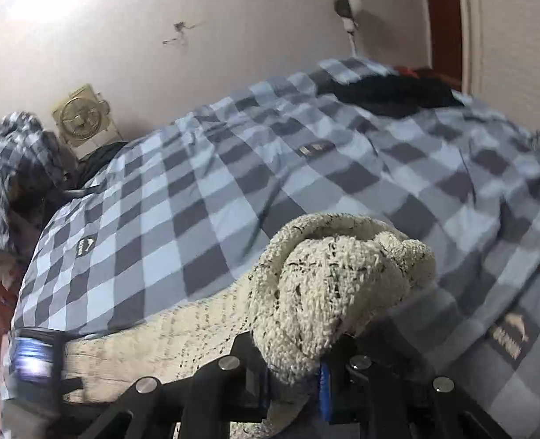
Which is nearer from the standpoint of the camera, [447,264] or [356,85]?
[447,264]

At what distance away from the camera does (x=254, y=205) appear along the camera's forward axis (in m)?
0.468

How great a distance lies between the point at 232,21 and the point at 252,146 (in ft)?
5.273

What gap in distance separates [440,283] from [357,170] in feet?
0.846

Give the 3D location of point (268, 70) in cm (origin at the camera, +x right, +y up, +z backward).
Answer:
(-3.5, 115.5, -187.7)

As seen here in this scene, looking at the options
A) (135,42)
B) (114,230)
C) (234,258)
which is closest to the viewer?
(234,258)

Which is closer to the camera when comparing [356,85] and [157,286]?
[157,286]

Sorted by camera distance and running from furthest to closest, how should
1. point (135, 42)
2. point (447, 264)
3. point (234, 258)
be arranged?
point (135, 42) → point (234, 258) → point (447, 264)

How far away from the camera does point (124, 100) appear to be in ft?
5.399

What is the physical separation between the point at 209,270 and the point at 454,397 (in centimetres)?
36.3

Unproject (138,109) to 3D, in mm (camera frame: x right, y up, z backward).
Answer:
(-984, 823, -1731)

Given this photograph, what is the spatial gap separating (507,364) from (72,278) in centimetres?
77.2

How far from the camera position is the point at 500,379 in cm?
15.9

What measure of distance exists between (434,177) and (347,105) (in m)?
0.362

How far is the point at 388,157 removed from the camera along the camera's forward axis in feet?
1.544

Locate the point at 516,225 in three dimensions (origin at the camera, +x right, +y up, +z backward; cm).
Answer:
(36.5, 0.1, -27.9)

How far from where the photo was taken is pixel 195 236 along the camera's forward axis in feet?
1.489

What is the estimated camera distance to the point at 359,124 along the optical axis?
575 millimetres

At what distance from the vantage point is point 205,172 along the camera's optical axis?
2.005 feet

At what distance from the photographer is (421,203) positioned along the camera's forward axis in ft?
1.189

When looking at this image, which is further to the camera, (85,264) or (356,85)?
(356,85)

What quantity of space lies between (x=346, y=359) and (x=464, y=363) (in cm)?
22.5

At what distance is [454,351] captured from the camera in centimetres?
20.4
